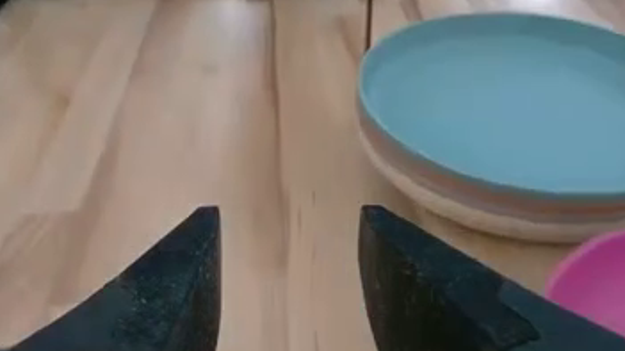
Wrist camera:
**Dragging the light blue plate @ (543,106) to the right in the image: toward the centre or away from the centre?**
Away from the centre

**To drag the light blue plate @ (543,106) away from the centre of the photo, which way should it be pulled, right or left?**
Right

